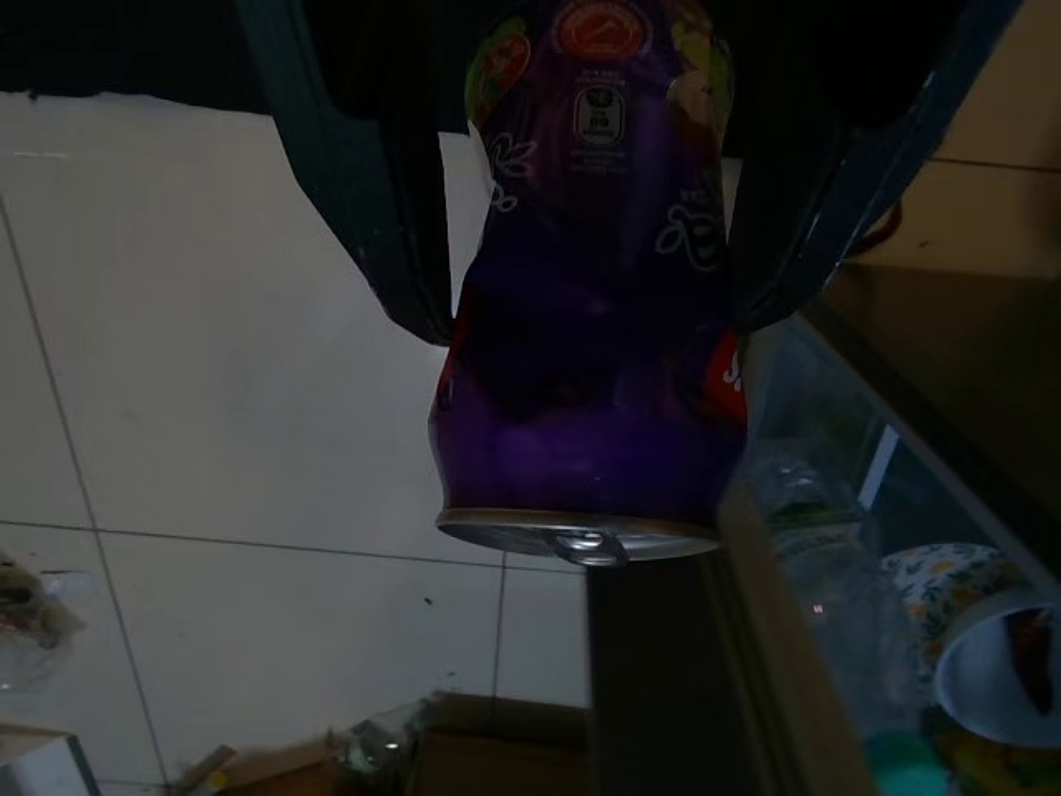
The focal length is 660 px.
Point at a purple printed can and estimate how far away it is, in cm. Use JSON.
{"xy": [591, 418], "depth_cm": 8.5}
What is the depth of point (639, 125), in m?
0.095
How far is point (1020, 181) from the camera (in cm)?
57.8
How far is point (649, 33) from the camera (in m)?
0.096
